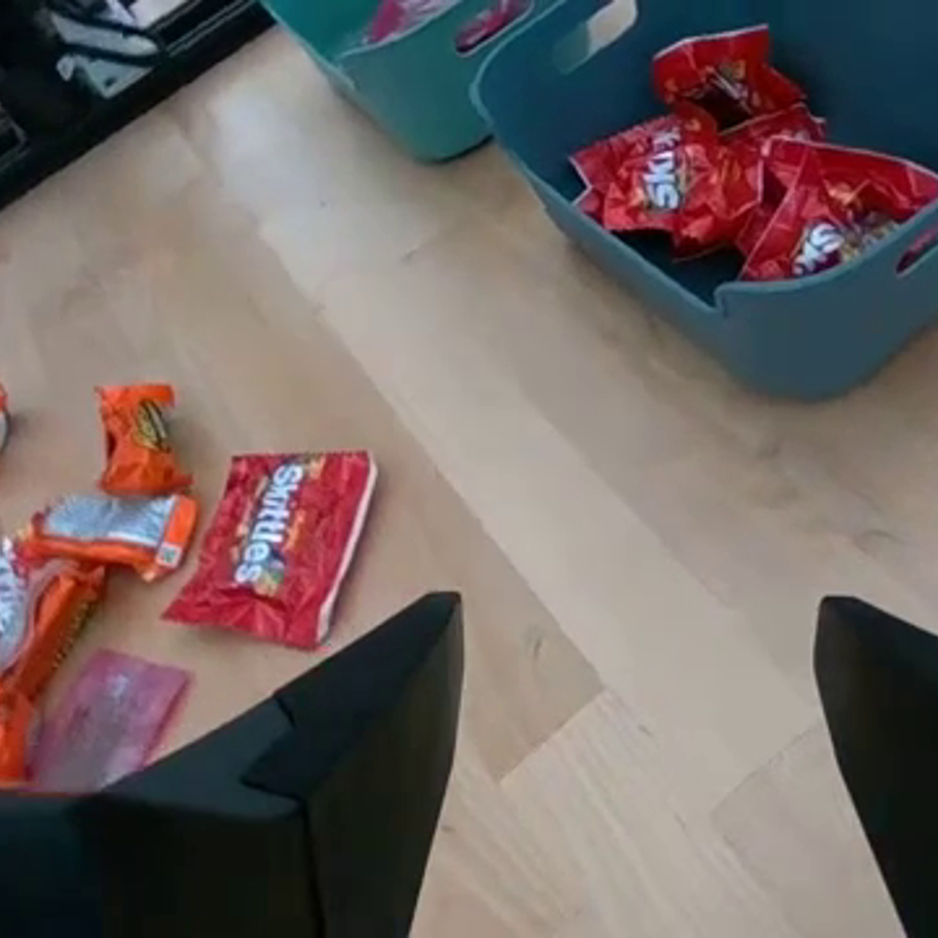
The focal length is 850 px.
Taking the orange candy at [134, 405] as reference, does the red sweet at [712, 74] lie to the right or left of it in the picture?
right
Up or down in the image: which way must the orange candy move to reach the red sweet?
up
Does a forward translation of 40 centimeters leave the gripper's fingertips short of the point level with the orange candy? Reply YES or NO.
NO
